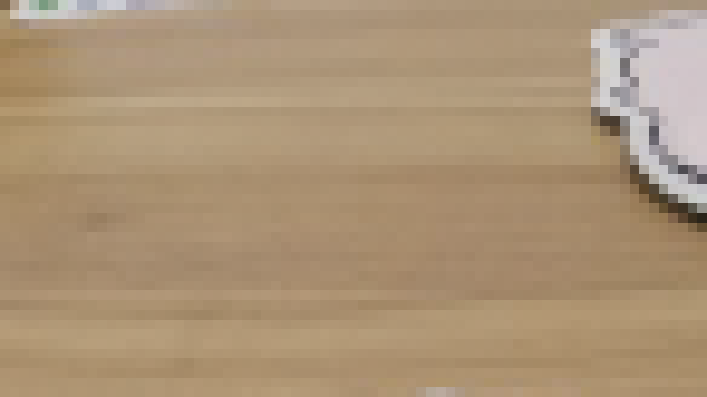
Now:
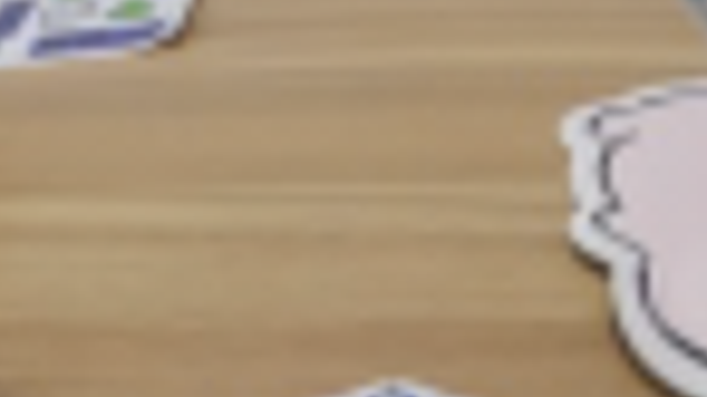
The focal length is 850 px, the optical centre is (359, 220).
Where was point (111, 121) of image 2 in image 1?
[202, 43]
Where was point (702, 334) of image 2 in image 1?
[702, 161]
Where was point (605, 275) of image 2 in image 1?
[621, 129]
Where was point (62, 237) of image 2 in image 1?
[159, 118]
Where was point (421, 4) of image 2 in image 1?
out of view
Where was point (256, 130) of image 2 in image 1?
[328, 45]
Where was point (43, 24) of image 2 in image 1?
out of view
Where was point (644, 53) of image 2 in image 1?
out of view
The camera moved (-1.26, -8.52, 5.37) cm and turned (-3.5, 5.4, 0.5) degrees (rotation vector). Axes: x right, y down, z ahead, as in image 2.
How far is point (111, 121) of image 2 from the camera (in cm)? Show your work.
Match in image 1: (202, 43)
Lens distortion: too large to triangulate
Depth ≈ 43.7 cm
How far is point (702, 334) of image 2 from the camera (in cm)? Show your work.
Match in image 1: (702, 161)
Lens distortion: too large to triangulate
Depth ≈ 28.1 cm
